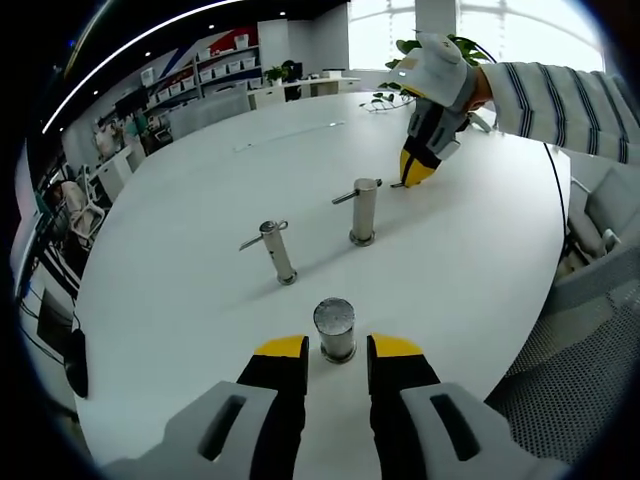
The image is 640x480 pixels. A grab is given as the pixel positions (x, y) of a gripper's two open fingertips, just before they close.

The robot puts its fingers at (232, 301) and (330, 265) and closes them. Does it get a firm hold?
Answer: No

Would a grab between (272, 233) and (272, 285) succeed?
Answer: Yes

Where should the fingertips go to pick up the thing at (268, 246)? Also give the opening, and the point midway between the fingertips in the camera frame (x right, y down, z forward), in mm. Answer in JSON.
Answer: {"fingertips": [[235, 267], [311, 244]], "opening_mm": 64, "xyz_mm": [-49, 9, 162]}

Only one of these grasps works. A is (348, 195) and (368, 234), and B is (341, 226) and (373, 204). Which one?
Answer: A

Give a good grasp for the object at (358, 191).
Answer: [[335, 206], [392, 220]]

